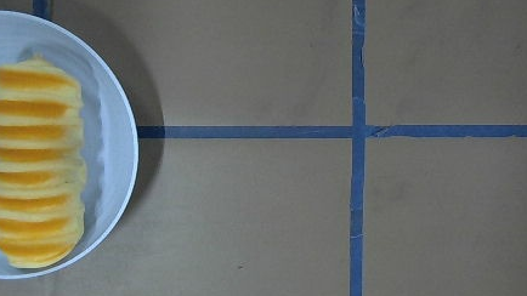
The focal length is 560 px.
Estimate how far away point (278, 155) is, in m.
0.447
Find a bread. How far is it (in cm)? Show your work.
Location: (35, 165)
Opposite edges: (37, 56), (37, 269)
Size in the image = 269 - 56 = 213 px
Real size ≈ 15.6 cm
Distance = focal length · real size / size in the image = 560 · 15.6 / 213 = 41.0 cm
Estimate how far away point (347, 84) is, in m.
0.441
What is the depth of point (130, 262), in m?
0.455
